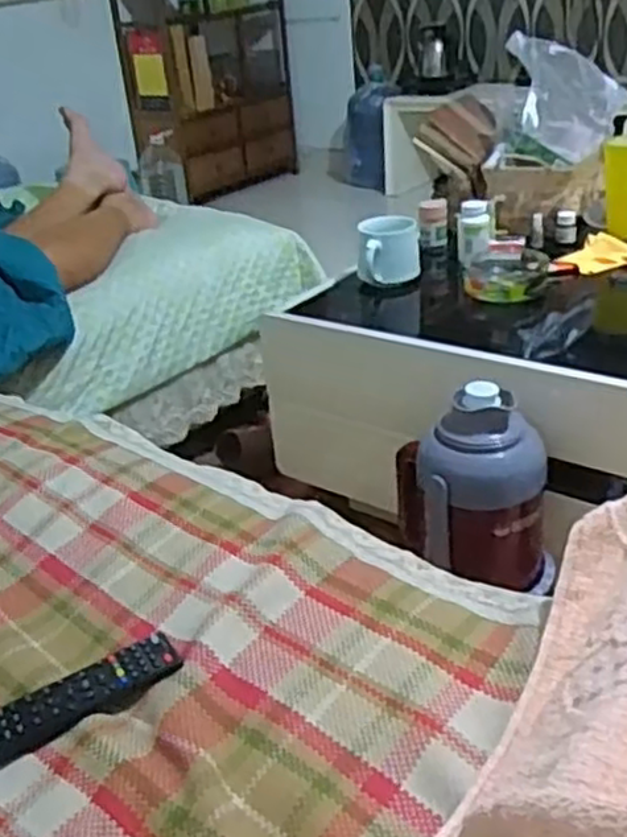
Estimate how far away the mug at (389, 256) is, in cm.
137.8
